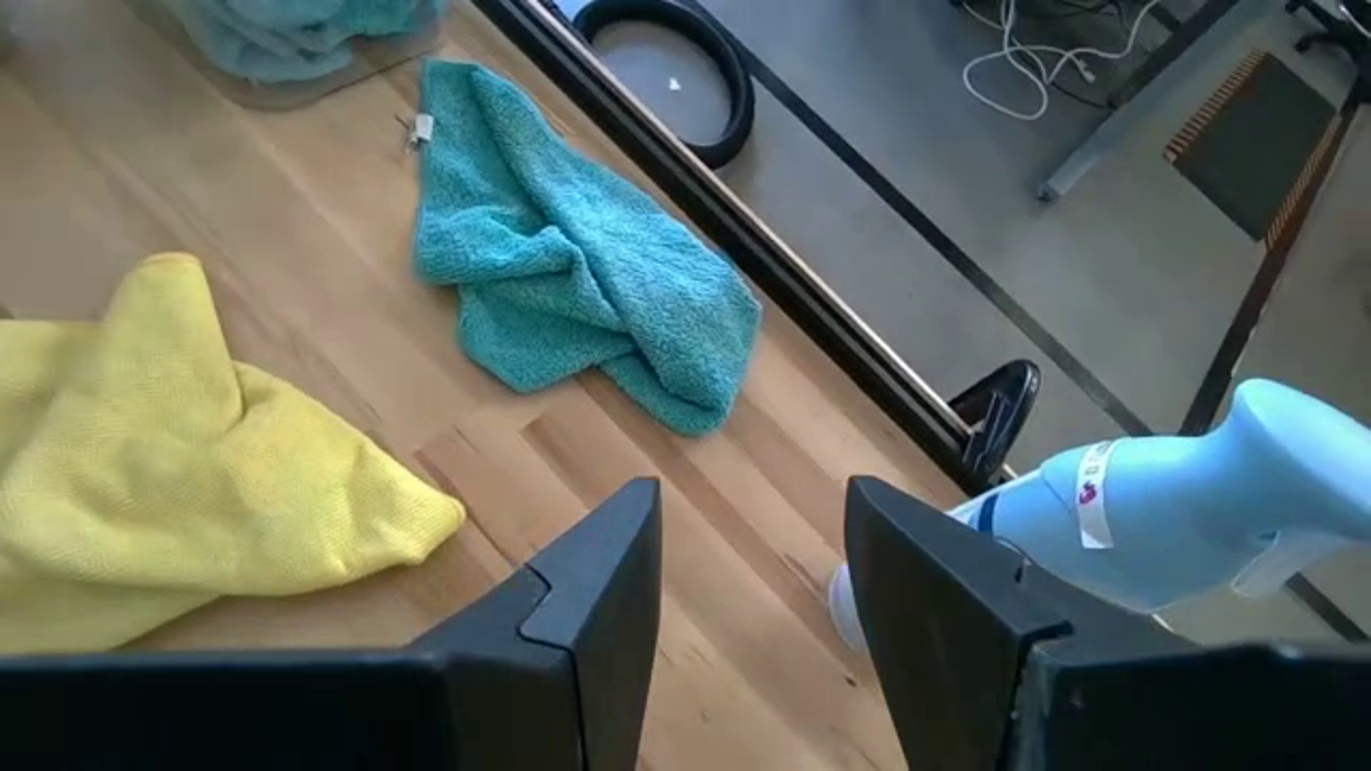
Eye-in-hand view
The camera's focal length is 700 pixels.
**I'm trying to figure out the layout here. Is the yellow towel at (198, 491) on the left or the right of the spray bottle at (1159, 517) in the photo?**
Left.

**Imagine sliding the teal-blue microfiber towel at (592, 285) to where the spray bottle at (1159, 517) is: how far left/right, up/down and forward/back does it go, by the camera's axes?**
Right: 0.197m, down: 0.093m and back: 0.159m.

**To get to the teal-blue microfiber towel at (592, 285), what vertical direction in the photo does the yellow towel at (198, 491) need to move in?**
Up.

